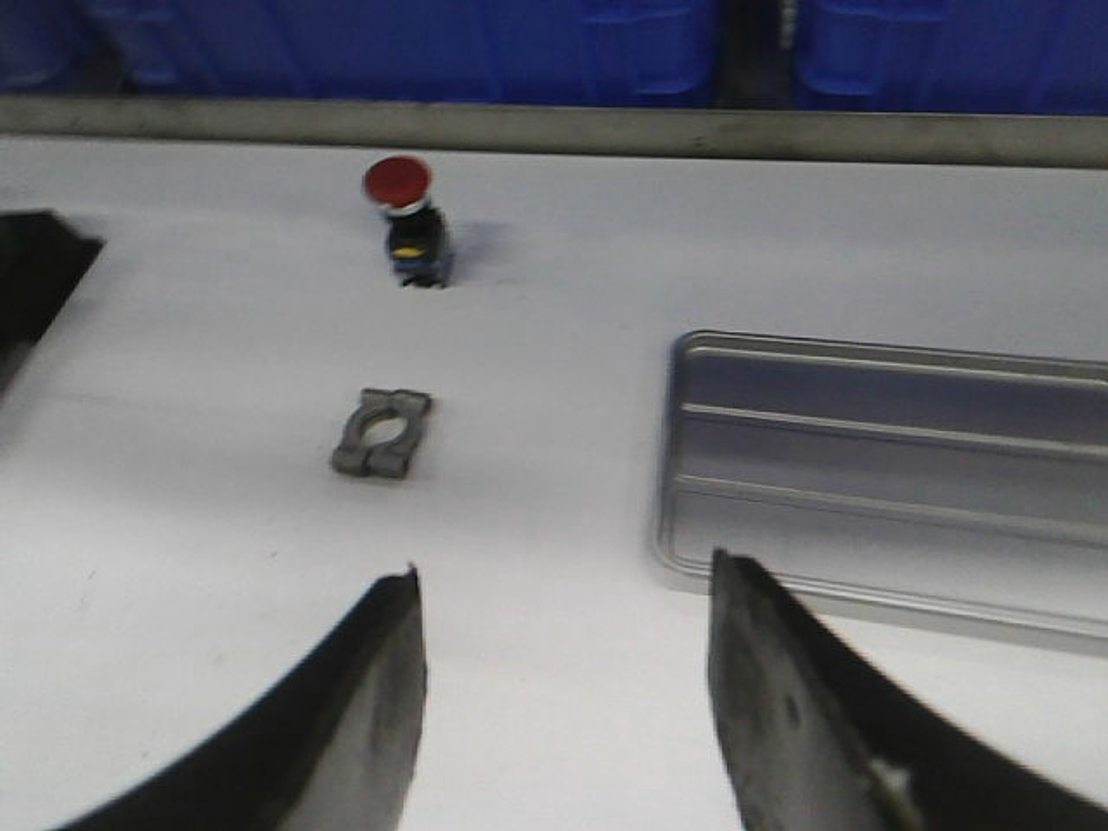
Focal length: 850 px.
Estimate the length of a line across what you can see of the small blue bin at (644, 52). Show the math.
Real span ≈ 40.3 cm
Opposite edges: (122, 52), (714, 52)
Span in the image = 714 − 122 = 592 px
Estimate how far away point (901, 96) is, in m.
0.519
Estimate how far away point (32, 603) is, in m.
0.428
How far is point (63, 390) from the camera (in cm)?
50.7
